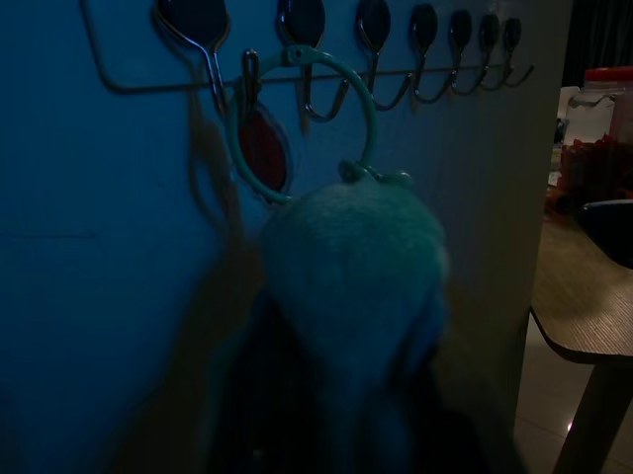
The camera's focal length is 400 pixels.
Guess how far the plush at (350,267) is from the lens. 6.6cm
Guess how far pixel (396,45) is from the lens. 18.5cm
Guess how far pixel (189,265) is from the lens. 13.0cm
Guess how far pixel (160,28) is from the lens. 10.5cm
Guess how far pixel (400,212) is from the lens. 7.5cm
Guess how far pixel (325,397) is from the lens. 6.8cm
